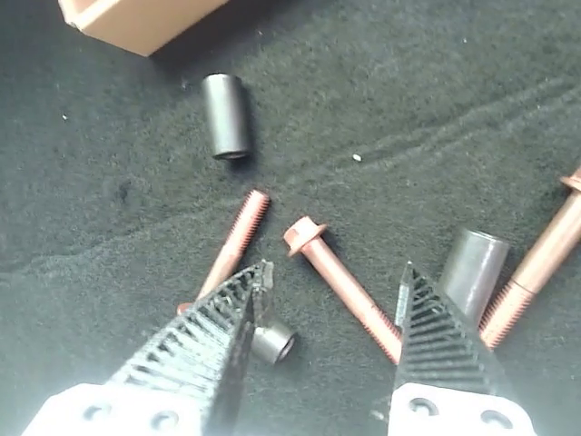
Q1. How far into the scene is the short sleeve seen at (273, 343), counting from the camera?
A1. approximately 178 mm

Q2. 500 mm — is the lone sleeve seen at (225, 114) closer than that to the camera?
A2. yes

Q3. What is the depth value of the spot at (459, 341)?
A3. approximately 92 mm

